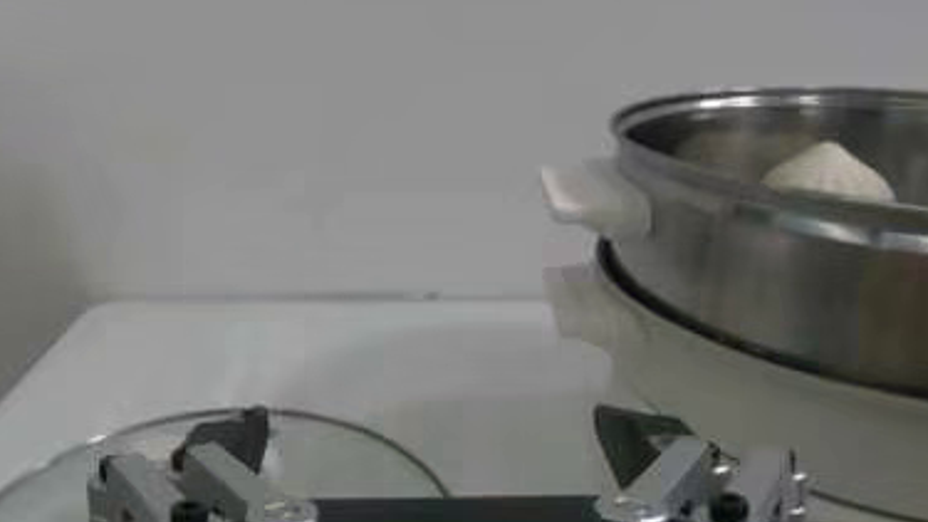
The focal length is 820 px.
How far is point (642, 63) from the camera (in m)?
0.693
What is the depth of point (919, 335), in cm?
29.0
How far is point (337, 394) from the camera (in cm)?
60.4
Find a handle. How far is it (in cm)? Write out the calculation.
Location: (595, 199)
Edge pixels: (550, 208), (645, 193)
Size in pixels = √((645 − 550)² + (208 − 193)²) = 96 px
Real size ≈ 4.4 cm
Distance = focal length × real size ÷ size in pixels = 820 × 4.4 ÷ 96 = 37.6 cm
